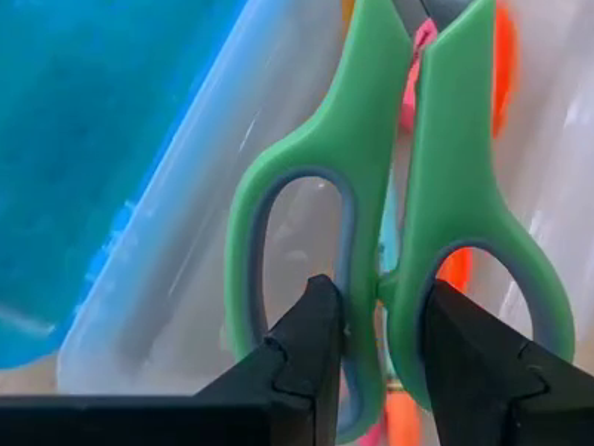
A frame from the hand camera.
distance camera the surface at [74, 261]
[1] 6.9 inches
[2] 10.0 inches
1
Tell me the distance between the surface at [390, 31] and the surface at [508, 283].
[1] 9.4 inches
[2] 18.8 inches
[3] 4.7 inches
3
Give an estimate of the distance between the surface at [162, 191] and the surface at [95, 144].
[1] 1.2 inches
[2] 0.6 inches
1
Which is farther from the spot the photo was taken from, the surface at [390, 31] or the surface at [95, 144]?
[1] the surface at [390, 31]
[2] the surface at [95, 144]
2
